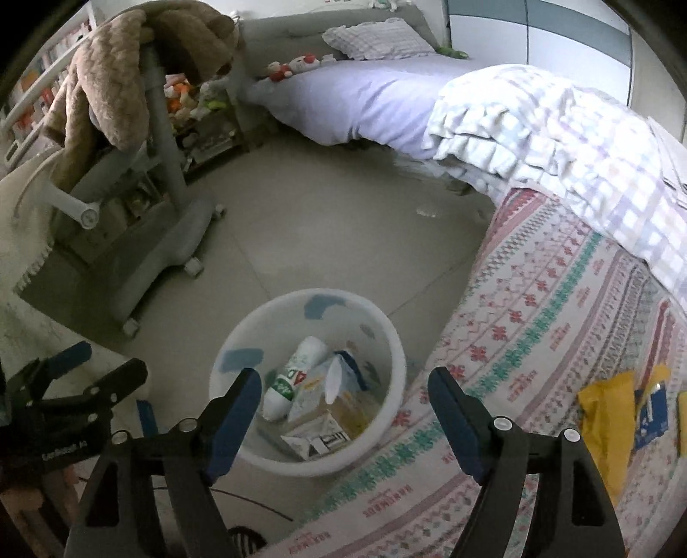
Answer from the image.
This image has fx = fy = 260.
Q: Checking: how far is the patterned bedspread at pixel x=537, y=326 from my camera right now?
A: about 19.9 centimetres
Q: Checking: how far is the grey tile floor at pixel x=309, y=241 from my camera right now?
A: about 75.5 centimetres
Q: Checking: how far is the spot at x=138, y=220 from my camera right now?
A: about 106.1 centimetres
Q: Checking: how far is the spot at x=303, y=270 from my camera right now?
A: about 69.7 centimetres
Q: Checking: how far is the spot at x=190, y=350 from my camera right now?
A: about 61.0 centimetres
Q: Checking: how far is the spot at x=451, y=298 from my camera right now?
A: about 58.5 centimetres
